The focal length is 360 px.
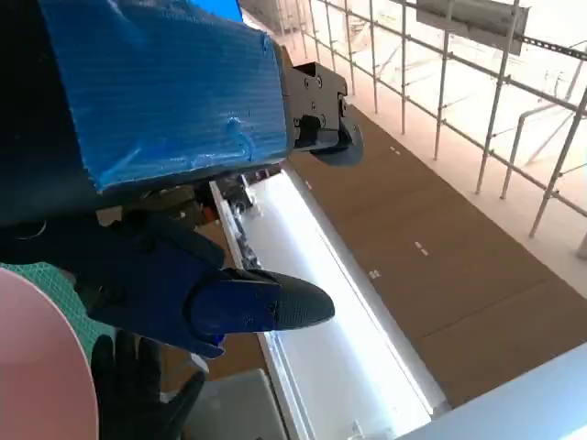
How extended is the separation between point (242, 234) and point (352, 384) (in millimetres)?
1409

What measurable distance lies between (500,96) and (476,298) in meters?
1.57

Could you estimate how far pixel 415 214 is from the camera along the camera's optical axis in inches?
96.23

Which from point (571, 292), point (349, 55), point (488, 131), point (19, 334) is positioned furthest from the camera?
point (349, 55)

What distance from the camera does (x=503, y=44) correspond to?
234.0 cm

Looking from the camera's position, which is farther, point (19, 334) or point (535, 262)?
point (535, 262)

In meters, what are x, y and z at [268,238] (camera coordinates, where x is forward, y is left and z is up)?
(2.865, 0.193, -0.131)

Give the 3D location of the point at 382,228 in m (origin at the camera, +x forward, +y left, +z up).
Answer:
(2.431, -0.604, -0.044)

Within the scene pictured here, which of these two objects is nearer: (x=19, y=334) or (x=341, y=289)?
(x=19, y=334)

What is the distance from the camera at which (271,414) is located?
143.0 cm

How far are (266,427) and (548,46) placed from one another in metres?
2.56

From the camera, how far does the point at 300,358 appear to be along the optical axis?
211.1cm

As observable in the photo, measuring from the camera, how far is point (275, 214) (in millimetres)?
3045

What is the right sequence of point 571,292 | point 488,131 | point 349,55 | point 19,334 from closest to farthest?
1. point 19,334
2. point 571,292
3. point 488,131
4. point 349,55

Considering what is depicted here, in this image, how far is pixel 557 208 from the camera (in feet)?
8.03

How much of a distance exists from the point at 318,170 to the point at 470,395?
1928 millimetres

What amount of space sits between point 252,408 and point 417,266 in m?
1.27

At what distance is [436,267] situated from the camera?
2136 millimetres

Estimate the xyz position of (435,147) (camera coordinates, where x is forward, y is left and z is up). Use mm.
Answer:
(3197, -1272, 670)

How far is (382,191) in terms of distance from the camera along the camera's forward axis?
2.67 meters

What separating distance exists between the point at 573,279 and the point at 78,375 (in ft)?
8.90

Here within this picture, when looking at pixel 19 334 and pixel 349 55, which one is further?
pixel 349 55

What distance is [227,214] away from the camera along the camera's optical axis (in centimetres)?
283.4
